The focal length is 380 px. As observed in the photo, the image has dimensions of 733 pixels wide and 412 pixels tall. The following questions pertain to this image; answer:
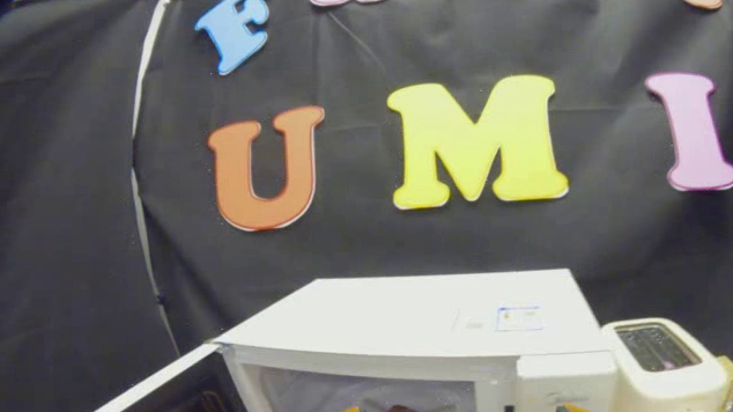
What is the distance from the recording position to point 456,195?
0.743 meters

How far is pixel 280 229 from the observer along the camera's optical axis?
2.748ft

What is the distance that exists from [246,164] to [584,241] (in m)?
0.780

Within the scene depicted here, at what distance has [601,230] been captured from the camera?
622mm

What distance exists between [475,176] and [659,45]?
1.892ft

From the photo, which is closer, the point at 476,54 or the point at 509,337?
the point at 509,337

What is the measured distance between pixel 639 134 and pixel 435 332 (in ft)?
2.080

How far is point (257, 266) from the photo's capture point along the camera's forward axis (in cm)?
85.4

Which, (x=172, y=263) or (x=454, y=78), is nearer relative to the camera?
(x=454, y=78)

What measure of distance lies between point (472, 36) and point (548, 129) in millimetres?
303

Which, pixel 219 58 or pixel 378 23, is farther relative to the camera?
pixel 219 58

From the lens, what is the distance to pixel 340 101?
2.626 ft

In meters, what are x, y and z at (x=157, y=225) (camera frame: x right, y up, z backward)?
(-0.571, -0.028, -0.890)

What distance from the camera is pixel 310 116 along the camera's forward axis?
817 millimetres

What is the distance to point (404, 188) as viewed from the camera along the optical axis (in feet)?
2.541

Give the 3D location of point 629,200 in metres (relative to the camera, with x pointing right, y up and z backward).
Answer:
(0.511, 0.034, -0.601)

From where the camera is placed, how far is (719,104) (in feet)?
1.644

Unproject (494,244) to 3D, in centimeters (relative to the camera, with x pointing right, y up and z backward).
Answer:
(25.6, -8.5, -70.9)

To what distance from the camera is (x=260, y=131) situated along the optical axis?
860mm

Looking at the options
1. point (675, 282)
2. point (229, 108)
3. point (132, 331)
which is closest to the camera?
point (675, 282)

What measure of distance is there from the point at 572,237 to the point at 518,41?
509 millimetres

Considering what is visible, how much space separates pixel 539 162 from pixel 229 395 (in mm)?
696

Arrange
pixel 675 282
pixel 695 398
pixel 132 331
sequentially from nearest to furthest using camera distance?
pixel 695 398
pixel 675 282
pixel 132 331
